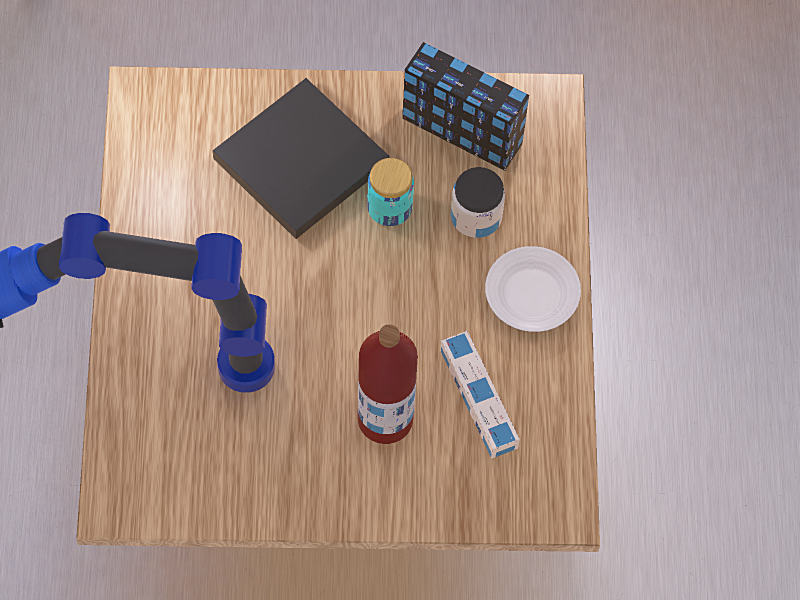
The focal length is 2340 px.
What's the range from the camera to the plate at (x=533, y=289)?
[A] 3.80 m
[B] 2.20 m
A
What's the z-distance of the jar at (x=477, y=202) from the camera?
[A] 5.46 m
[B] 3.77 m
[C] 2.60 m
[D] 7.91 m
B
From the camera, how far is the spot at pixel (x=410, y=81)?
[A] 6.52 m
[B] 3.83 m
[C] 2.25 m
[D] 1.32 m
B
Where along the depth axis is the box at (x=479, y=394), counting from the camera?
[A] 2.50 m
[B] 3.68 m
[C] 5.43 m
B
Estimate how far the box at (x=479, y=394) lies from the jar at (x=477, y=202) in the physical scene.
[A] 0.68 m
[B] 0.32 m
B
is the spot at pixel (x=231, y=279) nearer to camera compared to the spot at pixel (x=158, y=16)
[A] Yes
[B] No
A
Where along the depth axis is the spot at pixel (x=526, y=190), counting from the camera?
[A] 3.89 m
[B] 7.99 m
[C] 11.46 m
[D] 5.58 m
A
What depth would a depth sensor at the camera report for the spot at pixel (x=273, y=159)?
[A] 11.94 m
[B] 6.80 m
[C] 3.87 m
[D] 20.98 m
C
